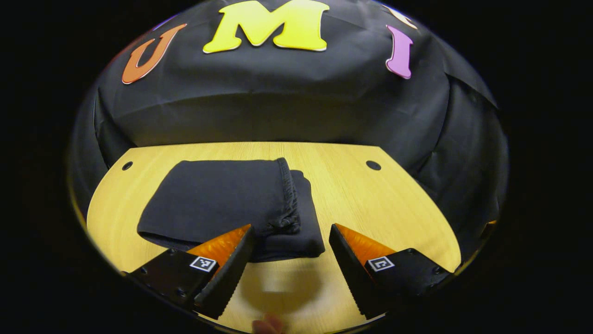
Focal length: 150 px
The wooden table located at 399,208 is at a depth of 291 mm.
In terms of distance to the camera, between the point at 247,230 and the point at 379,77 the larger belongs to the point at 379,77.
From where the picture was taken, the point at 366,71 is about 299 mm away.
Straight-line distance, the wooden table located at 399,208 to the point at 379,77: 429 mm.
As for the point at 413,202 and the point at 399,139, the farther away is the point at 399,139.
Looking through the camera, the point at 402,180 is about 383 mm away.
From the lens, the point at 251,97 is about 330 mm away.
